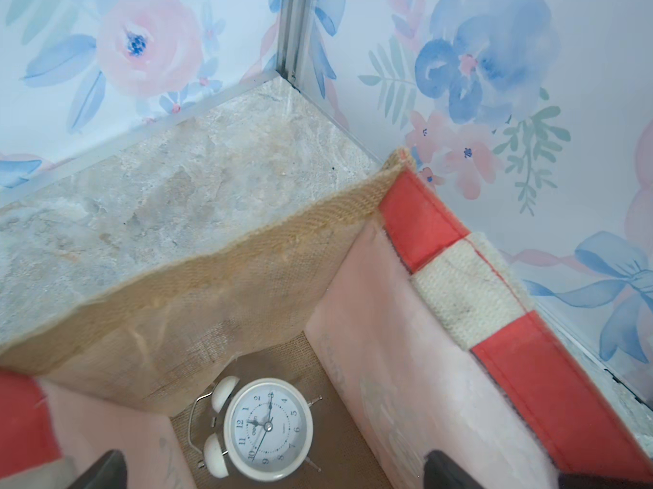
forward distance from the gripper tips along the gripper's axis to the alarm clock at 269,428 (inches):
5.1
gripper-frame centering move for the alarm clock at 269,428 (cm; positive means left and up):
(+1.1, -14.1)
